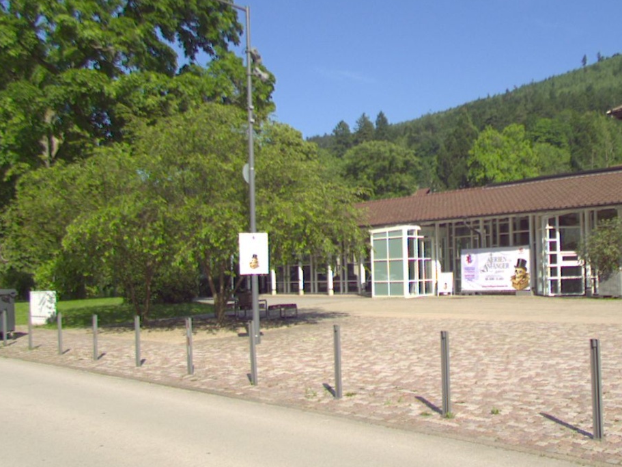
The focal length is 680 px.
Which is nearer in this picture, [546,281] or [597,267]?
[597,267]

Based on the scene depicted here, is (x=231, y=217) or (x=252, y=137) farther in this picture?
(x=252, y=137)

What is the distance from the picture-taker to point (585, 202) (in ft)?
80.3

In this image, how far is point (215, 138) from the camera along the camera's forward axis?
17501 mm

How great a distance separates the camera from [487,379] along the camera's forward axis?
9124 mm

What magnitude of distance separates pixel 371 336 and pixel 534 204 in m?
14.3

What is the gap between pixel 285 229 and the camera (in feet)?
53.7

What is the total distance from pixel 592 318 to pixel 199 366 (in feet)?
32.8

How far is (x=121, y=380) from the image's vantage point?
37.0ft

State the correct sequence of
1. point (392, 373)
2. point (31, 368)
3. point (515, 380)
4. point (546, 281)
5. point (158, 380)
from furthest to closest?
point (546, 281), point (31, 368), point (158, 380), point (392, 373), point (515, 380)

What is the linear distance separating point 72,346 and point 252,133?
22.5 feet

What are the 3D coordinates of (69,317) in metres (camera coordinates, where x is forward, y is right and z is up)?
(24.63, -8.39, -2.88)

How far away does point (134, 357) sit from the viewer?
14.3 metres

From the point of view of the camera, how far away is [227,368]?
11.9m

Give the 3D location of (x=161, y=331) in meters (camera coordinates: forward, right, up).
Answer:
(19.93, -4.24, -2.76)

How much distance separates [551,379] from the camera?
891cm

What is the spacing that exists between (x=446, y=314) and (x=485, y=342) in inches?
293

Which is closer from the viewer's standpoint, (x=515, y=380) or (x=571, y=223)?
(x=515, y=380)

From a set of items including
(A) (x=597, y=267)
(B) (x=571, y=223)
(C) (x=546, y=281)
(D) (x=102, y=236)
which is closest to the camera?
(D) (x=102, y=236)

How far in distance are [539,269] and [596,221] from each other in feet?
9.31

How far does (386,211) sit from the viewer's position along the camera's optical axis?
117 feet

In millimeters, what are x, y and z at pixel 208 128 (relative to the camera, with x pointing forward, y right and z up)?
(16758, -2411, 2432)

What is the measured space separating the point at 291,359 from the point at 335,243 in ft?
20.7
